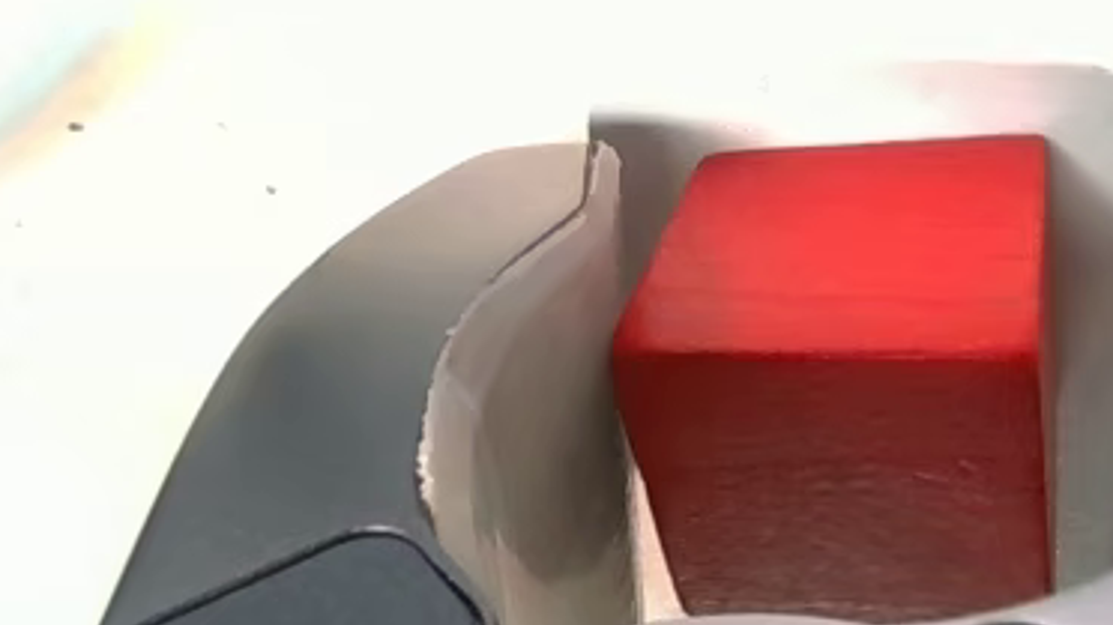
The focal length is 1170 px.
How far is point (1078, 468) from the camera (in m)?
0.152
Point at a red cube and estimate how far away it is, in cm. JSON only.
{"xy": [830, 342], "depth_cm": 10.7}
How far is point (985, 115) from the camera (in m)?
0.130
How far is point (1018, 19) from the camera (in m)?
0.123
